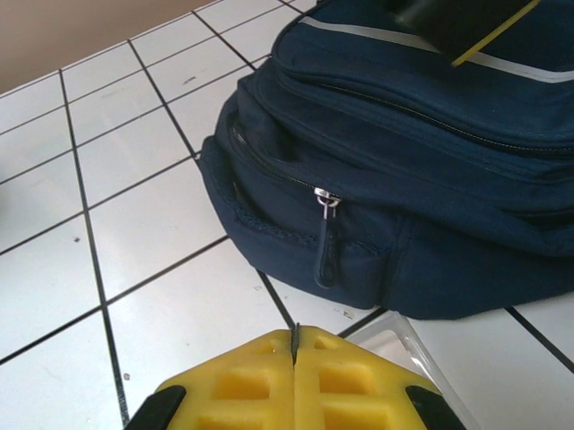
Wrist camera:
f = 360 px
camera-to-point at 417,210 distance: 14.7 cm
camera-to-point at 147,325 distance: 21.6 cm
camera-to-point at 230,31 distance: 44.1 cm
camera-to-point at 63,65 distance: 50.5 cm
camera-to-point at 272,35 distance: 41.2 cm
